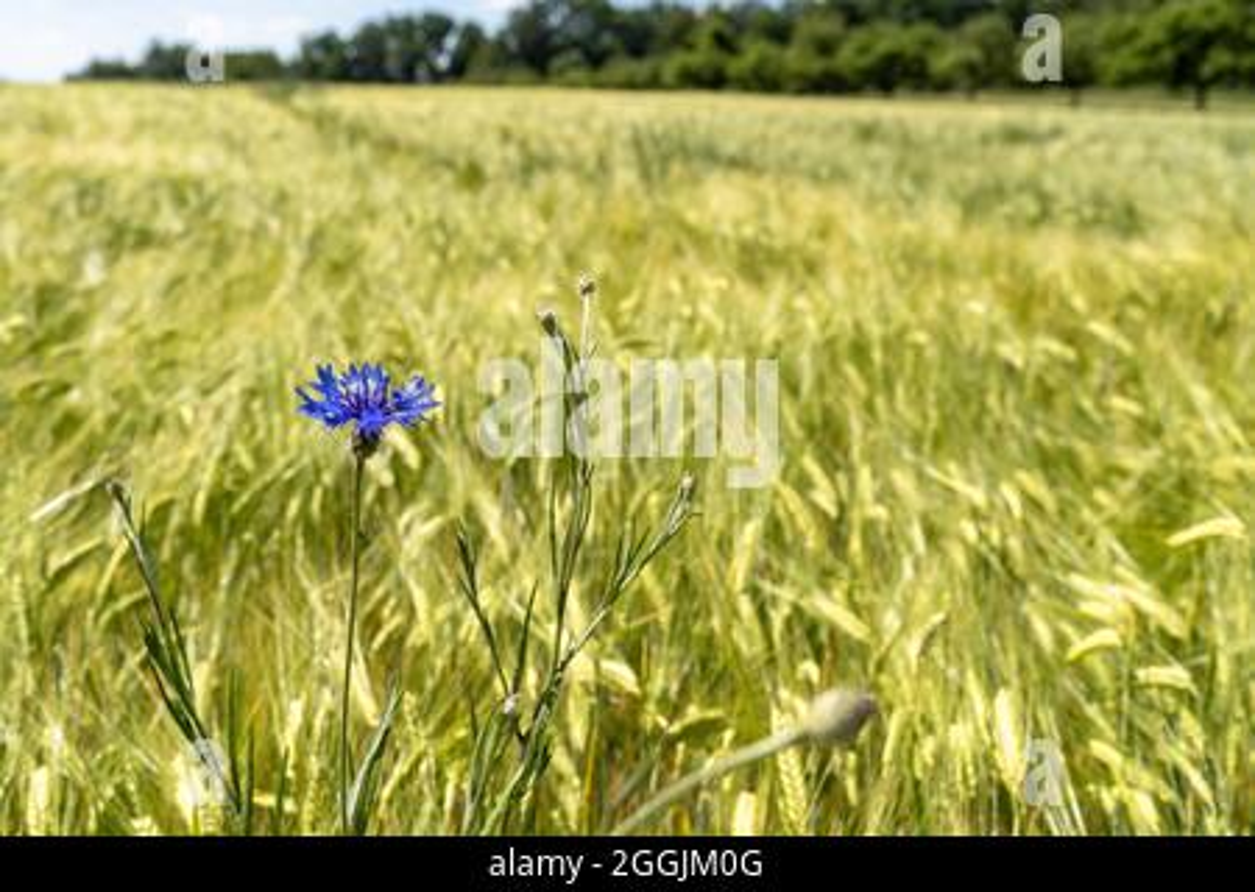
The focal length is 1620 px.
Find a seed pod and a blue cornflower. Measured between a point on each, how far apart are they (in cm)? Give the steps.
Seed pod: at (838, 717), depth ≈ 39.9 cm
Blue cornflower: at (366, 402), depth ≈ 44.9 cm
Gap across the image ≈ 14.7 cm
Depth gap = 44.9 - 39.9 = 5.0 cm
Total distance = √(gap across the image² + depth gap²) = √(14.7² + 5.0²) = 15.5 cm
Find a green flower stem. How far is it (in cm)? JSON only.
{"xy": [350, 642], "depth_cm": 42.3}
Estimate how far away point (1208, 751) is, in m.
0.644
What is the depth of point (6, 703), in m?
0.626
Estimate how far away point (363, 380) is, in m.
0.451
